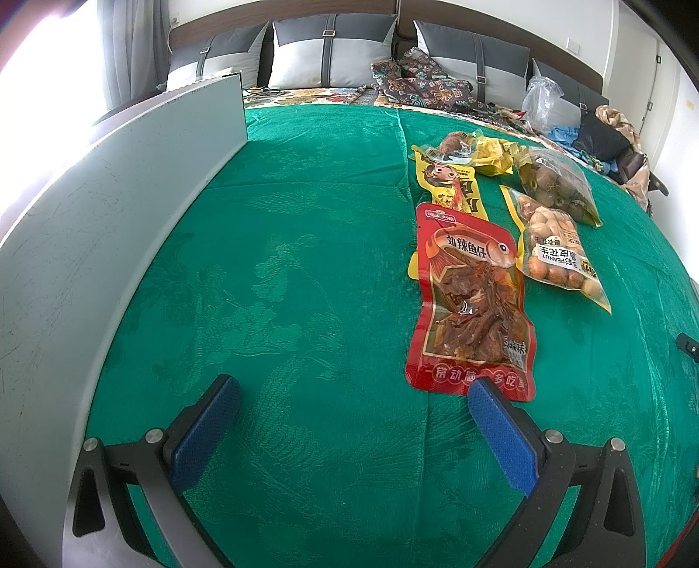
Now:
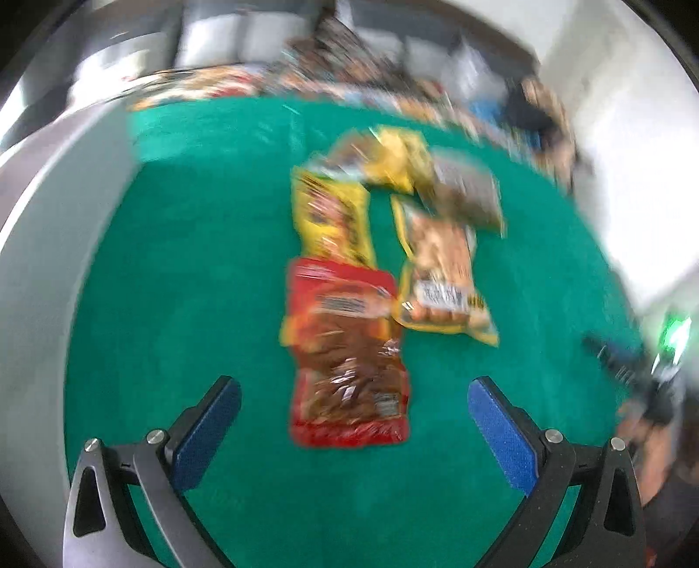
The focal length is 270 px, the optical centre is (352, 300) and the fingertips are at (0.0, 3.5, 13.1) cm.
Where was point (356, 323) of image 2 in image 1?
[481, 264]
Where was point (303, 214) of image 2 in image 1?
[422, 176]
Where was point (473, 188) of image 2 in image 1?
[570, 179]
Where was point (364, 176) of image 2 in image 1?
[471, 162]
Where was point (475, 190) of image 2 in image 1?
[571, 180]
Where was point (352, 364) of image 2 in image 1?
[481, 297]
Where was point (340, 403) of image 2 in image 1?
[468, 338]
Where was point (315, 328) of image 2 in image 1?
[441, 261]
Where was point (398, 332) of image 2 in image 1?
[521, 285]
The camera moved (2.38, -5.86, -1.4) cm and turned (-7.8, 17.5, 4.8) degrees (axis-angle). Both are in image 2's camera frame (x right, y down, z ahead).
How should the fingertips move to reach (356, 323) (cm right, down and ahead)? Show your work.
Match in image 1: (481, 264)
Lens distortion: small
Corrected for the turn = (481, 264) rotated by (7.8, -17.5, -4.8) degrees = (388, 224)
Disparity in y = 224 − 323 = -99 px
Pixels from centre = 224 − 300 = -76 px
Depth = (focal length × move down − pixels from centre × move ahead) ÷ disparity = (270 × (-5.86) − (-76) × (-1.4)) ÷ (-99) = (-1582.2 − 106.4) ÷ (-99) = -1688.6 ÷ (-99) = 17.1 cm
Right of the camera = (x − centre x) × depth ÷ focal length = (356 − 352) × 17.1 ÷ 270 = 0.3 cm
Down from the camera = (y − centre y) × depth ÷ focal length = (323 − 300) × 17.1 ÷ 270 = 1.5 cm
From the fingertips = (right, down, depth) − fingertips = (0.3, 1.5, 17.1) − (0.0, 3.5, 13.1) = (0.3, -2.0, 4.0) cm
Between the fingers? no
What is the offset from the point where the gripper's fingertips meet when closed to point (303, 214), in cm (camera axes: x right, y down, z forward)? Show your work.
Match in image 1: (422, 176)
Lens distortion: too large to triangulate
Depth by eye ≈ 20.0 cm
Right of the camera ≈ -3.8 cm
Down from the camera ≈ -6.7 cm
From the fingertips = (right, down, depth) − fingertips = (-3.8, -6.7, 20.0) − (0.0, 3.5, 13.1) = (-3.8, -10.2, 6.9) cm
Between the fingers? no
